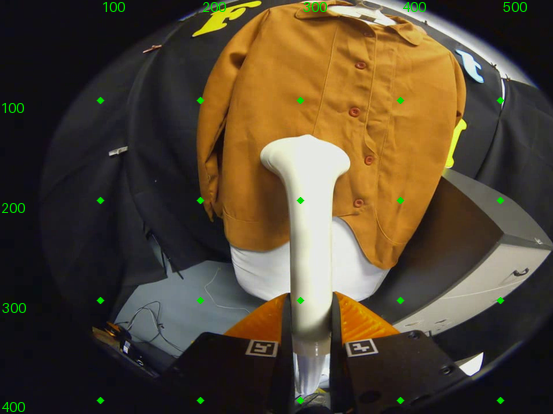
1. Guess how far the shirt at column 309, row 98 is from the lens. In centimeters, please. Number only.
21.9
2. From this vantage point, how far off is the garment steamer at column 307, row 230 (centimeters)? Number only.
12.5
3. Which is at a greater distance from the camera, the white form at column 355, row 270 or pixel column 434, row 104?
white form at column 355, row 270
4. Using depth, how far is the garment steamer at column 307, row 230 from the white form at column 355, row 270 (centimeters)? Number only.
25.7
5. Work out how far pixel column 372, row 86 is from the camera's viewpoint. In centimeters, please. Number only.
18.7
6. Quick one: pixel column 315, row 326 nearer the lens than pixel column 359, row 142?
yes
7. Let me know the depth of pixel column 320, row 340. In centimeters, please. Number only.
9.4
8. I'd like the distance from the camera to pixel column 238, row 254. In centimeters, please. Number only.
34.8
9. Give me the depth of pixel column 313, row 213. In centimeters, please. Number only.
12.8
